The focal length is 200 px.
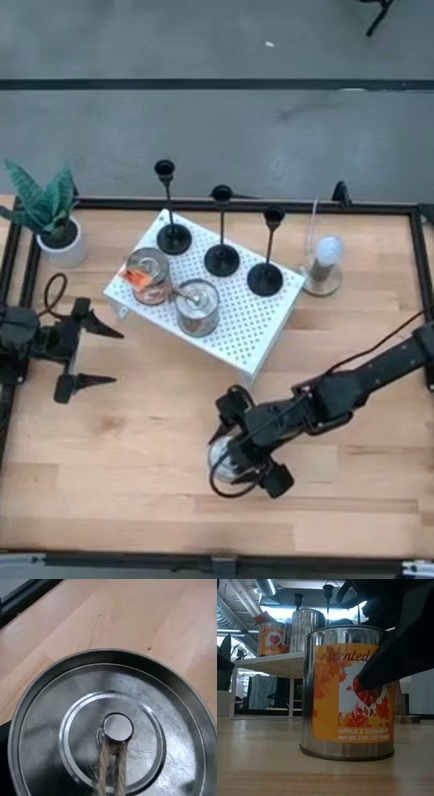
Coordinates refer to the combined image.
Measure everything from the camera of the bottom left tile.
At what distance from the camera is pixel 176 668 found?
0.207 meters

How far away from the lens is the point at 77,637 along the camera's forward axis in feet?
0.677

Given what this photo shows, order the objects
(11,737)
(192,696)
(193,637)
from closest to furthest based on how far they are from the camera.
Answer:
(11,737), (192,696), (193,637)

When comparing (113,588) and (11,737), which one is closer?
(11,737)

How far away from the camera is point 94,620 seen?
0.729ft

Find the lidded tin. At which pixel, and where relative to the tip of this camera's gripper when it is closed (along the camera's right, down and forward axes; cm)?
[116, 729], offset (0.4, -0.2, -3.5)

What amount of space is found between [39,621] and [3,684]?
8.4cm

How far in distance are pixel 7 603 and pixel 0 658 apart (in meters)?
0.075

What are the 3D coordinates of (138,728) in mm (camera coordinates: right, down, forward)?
(12, 17, 82)

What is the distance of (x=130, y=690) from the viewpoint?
92mm

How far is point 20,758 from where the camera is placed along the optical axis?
0.067 metres

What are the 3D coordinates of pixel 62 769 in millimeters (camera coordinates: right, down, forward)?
(-17, 30, 70)

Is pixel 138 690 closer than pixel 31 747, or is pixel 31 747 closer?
pixel 31 747

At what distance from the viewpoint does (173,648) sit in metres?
0.221

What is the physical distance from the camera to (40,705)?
0.080 m

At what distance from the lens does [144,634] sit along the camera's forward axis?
224mm

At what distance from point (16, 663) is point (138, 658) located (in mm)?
131
